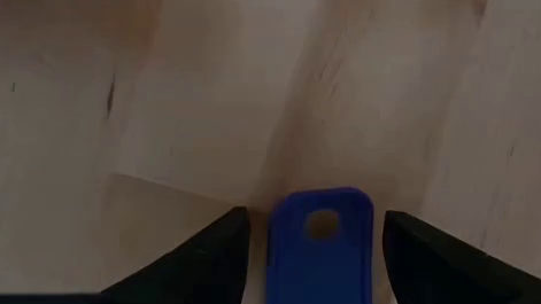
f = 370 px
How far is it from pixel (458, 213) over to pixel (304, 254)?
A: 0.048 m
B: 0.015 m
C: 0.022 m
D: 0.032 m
A: 0.048 m
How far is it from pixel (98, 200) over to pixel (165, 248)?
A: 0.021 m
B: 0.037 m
A: 0.021 m
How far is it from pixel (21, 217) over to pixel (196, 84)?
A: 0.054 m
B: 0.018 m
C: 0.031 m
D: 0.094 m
A: 0.054 m
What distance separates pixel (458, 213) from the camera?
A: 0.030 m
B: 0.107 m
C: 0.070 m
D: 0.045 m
B: 0.107 m
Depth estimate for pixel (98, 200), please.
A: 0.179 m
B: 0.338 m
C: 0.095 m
C: 0.095 m
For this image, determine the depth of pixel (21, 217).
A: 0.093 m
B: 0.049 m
A: 0.093 m
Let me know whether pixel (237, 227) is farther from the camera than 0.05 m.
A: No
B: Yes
B: Yes
